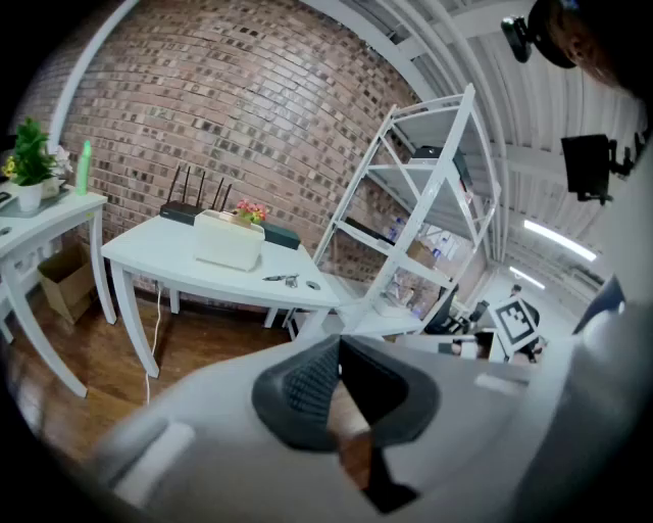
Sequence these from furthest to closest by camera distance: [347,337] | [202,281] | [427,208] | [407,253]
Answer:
[407,253], [427,208], [202,281], [347,337]

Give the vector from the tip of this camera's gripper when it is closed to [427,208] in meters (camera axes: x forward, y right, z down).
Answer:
(0.401, 0.356, -0.249)

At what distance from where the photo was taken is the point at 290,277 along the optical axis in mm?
538

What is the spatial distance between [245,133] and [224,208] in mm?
431

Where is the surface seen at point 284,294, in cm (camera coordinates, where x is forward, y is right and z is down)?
(46.3, -14.5, 10.7)

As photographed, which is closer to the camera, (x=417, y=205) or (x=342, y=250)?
(x=417, y=205)

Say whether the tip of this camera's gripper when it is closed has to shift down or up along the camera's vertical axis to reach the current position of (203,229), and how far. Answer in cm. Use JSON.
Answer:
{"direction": "up", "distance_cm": 13.7}

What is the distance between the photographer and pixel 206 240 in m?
0.354

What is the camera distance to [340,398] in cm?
80.4

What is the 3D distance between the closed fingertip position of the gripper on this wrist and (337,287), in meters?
0.967

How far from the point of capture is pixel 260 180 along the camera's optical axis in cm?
76.7

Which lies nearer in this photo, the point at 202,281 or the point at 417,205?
the point at 202,281

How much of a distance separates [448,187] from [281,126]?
35.56 inches

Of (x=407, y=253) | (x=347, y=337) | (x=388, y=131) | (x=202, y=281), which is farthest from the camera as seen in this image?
(x=388, y=131)

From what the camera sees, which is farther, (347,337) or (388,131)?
(388,131)

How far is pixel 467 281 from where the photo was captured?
10.039 ft

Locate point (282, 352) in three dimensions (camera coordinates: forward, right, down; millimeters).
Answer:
(77, -27, 52)

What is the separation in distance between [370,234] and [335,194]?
0.405 metres

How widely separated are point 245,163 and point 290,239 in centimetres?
49.5

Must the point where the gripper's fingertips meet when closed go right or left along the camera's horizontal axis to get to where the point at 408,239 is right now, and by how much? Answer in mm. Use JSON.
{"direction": "right", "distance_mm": 285}

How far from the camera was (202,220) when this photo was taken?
14.64 inches

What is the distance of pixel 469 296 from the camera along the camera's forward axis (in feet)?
10.216

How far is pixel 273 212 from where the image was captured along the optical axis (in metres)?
0.881

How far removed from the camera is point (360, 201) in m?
1.075

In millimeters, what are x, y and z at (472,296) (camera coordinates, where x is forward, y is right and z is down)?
(3098, 3690, 941)

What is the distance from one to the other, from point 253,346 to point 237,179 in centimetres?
106.9

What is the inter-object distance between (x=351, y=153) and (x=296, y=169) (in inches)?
15.10
